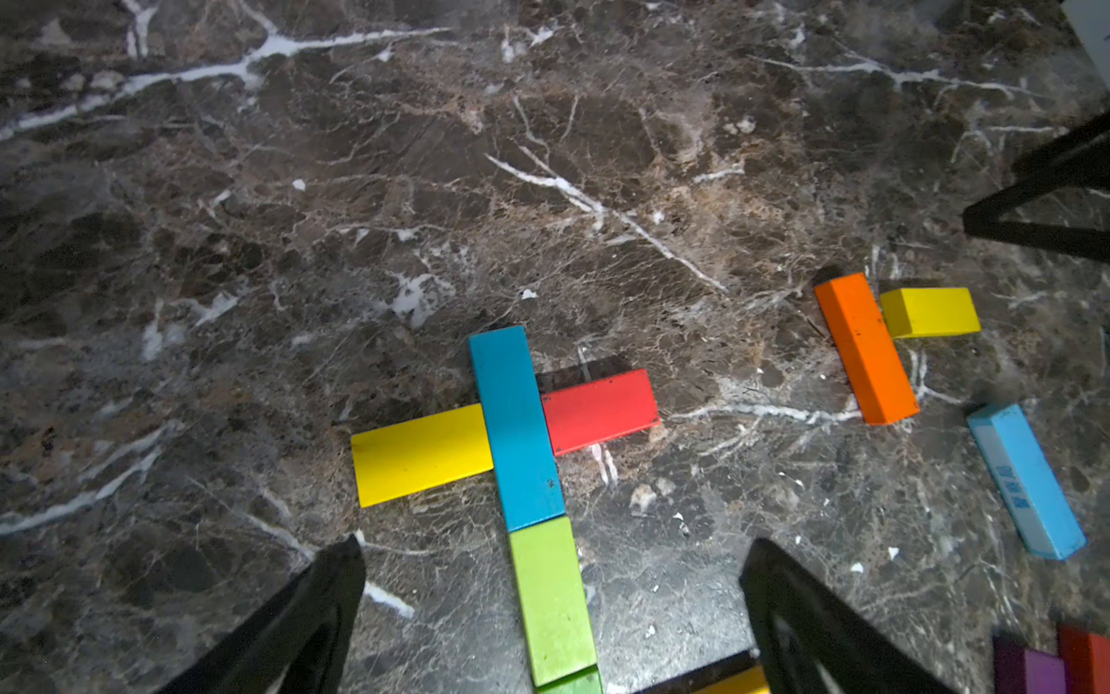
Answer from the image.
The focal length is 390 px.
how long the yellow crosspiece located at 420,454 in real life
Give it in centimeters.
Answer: 5.9
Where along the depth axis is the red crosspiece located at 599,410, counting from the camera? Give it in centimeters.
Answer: 20.1
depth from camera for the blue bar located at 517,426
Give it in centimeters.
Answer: 19.0
